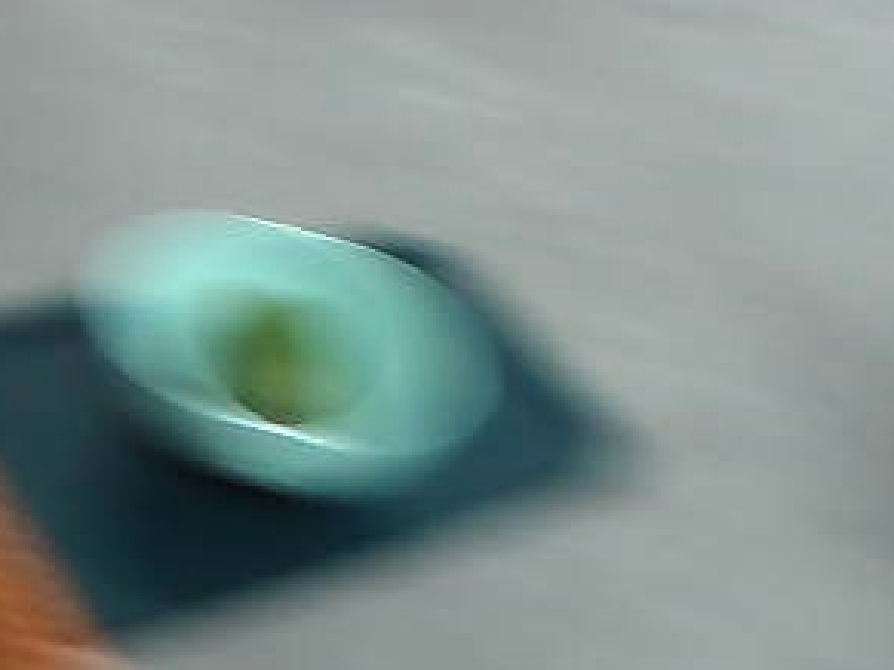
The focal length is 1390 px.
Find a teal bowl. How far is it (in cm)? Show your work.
Position in the image: (388, 348)
Opposite edges: (80, 302), (486, 412)
Size in pixels = √((486 − 80)² + (412 − 302)²) = 421 px
True size ≈ 17.8 cm
Depth = focal length × true size ÷ size in pixels = 1390 × 17.8 ÷ 421 = 58.8 cm
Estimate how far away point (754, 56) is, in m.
0.872
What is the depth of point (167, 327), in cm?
52.9
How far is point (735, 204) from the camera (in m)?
0.745
